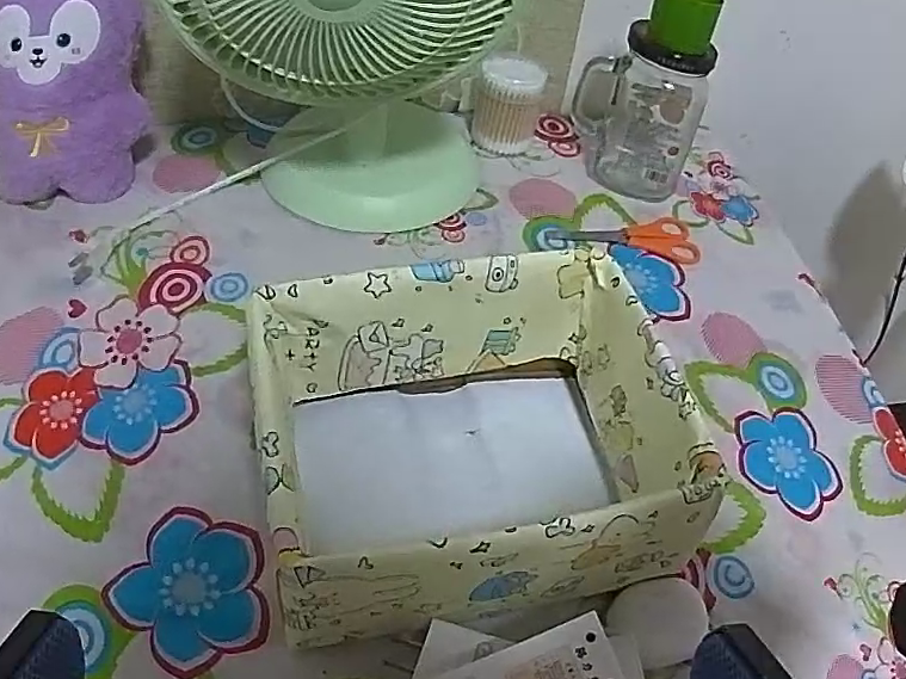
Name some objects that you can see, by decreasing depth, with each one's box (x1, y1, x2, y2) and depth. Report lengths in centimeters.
1. cotton swab container: [470, 54, 548, 155], 56.2 cm
2. orange scissors: [561, 216, 702, 266], 54.9 cm
3. glass mug: [573, 19, 714, 202], 51.3 cm

